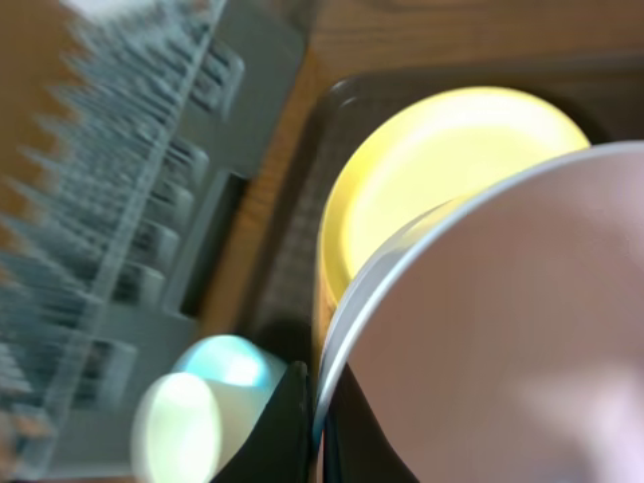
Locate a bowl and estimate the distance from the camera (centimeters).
(x=531, y=309), 11.6 cm
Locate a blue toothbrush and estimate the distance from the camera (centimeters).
No blue toothbrush in view, so I can't say.
